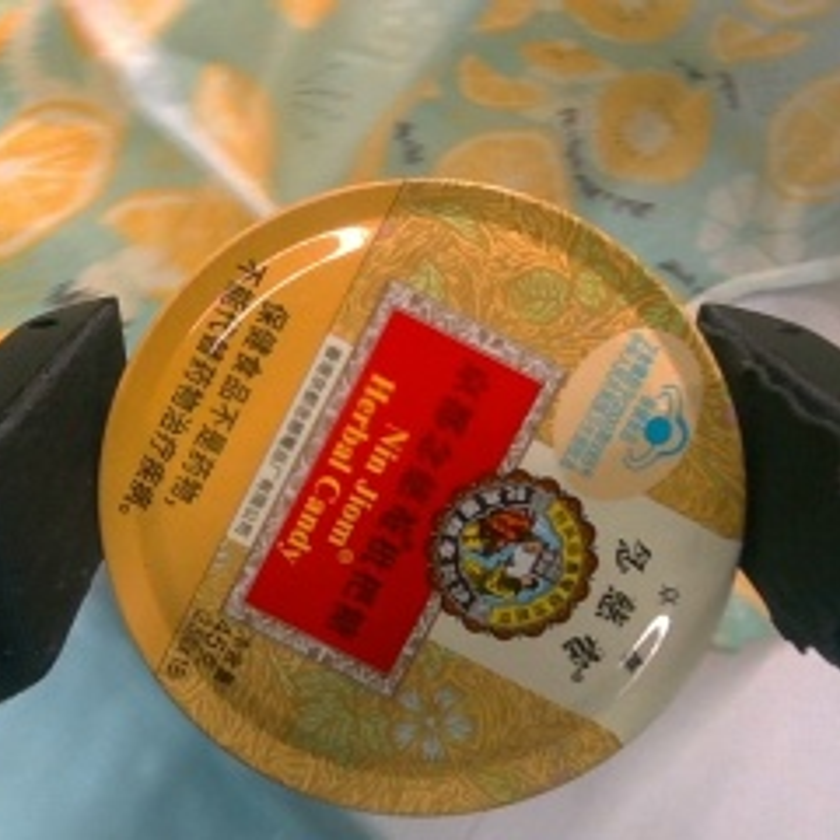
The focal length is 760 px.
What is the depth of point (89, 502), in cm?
8.5
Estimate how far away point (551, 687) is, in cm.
7.7
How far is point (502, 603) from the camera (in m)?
0.076
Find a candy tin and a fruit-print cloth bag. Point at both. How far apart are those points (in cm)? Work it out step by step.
Candy tin: pixel (421, 481), depth ≈ 7.5 cm
Fruit-print cloth bag: pixel (15, 152), depth ≈ 22.7 cm
Gap across the image ≈ 13.8 cm
Depth gap = 22.7 - 7.5 = 15.2 cm
Total distance = √(gap across the image² + depth gap²) = √(13.8² + 15.2²) = 20.5 cm
